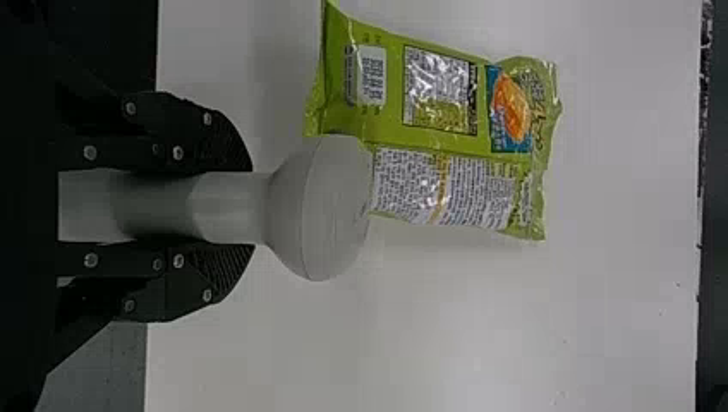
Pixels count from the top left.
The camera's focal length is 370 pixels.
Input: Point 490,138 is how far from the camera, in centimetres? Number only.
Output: 29.4
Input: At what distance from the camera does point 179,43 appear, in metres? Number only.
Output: 0.258
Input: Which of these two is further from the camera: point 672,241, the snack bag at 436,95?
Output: point 672,241
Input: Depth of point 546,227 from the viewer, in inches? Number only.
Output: 14.9
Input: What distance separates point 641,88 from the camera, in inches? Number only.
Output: 16.8
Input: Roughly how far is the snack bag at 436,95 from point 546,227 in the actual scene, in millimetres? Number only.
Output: 197
